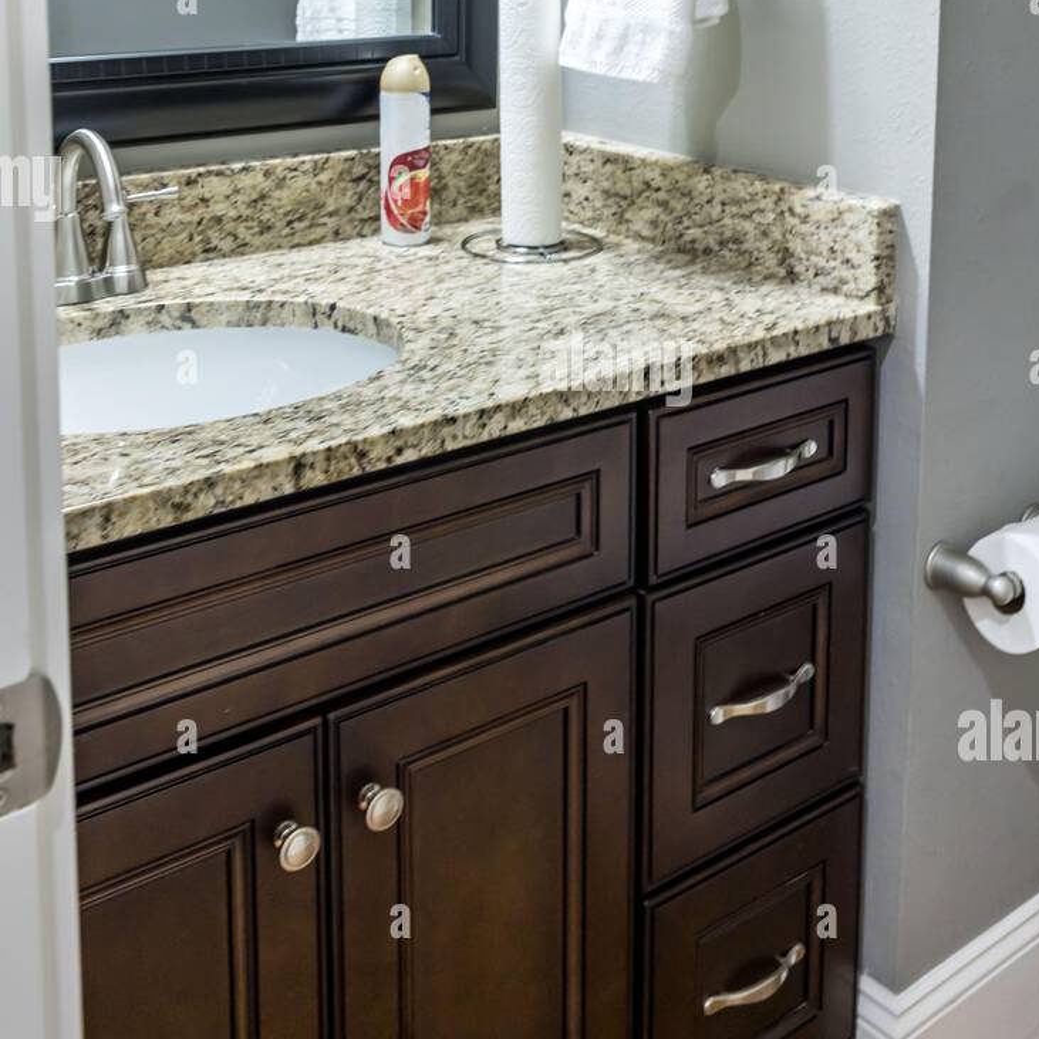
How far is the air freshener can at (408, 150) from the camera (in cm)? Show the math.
Endpoints: (403, 54), (406, 246)
True span ≈ 18.7 cm
Apparent span = sqrt((406 - 403)^2 + (246 - 54)^2) = 192 px
Focal length ≈ 1800 px
Depth = focal length * true span / apparent span = 1800 * 18.7 / 192 = 175.3 cm
